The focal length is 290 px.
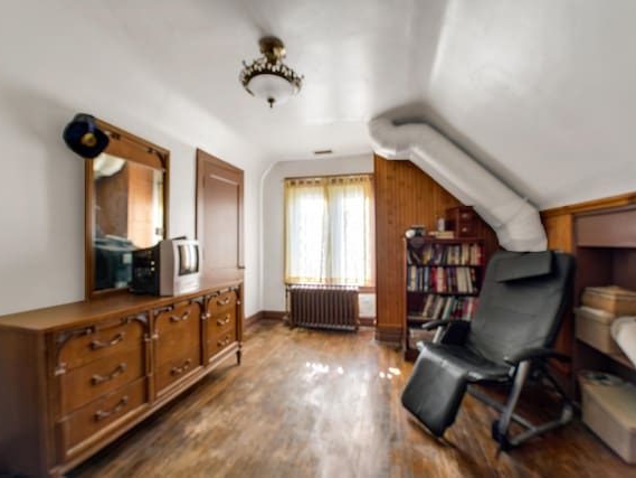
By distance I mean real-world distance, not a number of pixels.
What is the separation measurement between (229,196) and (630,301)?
384 cm

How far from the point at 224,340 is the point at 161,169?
1683 mm

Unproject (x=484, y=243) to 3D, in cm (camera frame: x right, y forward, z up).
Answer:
(181, 306, -5)

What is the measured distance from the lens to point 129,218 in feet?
7.64

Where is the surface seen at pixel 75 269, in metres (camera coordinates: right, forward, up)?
(-1.64, 1.98, -0.20)

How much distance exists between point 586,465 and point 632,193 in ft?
5.12

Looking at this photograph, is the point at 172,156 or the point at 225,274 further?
the point at 225,274

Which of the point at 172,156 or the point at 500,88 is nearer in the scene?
the point at 500,88

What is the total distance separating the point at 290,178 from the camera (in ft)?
14.6

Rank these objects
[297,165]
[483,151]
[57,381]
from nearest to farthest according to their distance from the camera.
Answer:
[57,381]
[483,151]
[297,165]

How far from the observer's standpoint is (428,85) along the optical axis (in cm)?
233

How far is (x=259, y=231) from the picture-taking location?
458cm

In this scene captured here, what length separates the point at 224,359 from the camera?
8.62 ft

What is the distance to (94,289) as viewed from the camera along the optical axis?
2.07 meters

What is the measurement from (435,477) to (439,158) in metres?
2.48

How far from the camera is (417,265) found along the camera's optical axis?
3.20 metres

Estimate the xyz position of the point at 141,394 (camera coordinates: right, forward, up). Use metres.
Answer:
(-1.12, 1.85, -0.99)

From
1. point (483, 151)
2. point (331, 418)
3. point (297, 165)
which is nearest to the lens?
point (331, 418)

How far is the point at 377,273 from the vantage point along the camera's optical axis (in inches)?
141

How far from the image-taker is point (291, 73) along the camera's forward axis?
1.94 metres

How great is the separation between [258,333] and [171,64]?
318cm

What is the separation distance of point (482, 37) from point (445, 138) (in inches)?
51.4

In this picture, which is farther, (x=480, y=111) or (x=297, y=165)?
(x=297, y=165)
